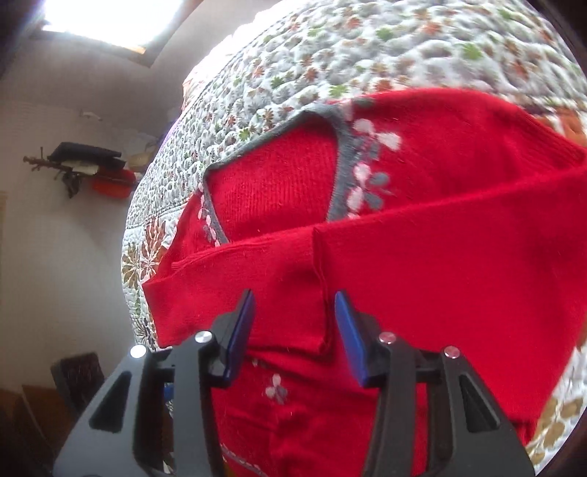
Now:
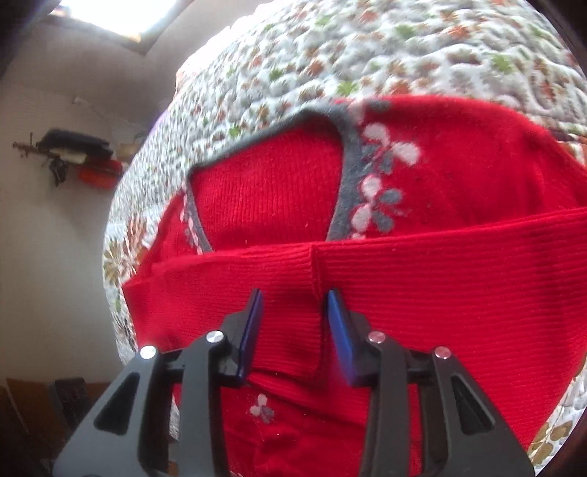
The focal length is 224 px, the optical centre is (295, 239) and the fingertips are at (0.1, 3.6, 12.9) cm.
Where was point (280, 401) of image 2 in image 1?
[293, 378]
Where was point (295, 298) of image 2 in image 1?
[300, 276]
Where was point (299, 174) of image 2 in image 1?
[301, 167]
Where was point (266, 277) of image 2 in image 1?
[275, 260]
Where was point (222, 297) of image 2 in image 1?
[238, 282]
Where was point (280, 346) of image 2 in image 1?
[290, 322]
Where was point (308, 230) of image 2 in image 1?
[311, 214]
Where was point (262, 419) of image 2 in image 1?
[276, 400]
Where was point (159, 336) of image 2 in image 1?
[179, 329]
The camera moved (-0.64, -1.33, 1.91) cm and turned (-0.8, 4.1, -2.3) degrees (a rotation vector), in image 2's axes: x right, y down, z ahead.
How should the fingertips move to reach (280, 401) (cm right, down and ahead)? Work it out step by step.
In image 1: (293, 378)
Lens distortion: too large to triangulate
Depth ≈ 14.1 cm
Right of the camera ≈ -1.1 cm
Down from the camera ≈ 12.6 cm
From the fingertips = (right, down, depth) - fingertips = (-1.1, 12.6, 14.1) - (0.1, 3.6, 12.9) = (-1.2, 9.0, 1.2) cm
Between the fingers? no
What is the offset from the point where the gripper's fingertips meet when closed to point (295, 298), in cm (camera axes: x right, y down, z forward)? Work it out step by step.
In image 1: (300, 276)
Lens distortion: too large to triangulate
Depth ≈ 12.8 cm
Right of the camera = (x - centre x) * depth / focal length = (295 - 295) * 12.8 / 224 = 0.0 cm
Down from the camera = (y - centre y) * depth / focal length = (298 - 239) * 12.8 / 224 = 3.4 cm
From the fingertips = (right, down, depth) - fingertips = (0.0, 3.4, 12.8) - (0.1, 3.6, 12.9) = (-0.1, -0.2, -0.1) cm
Between the fingers? yes
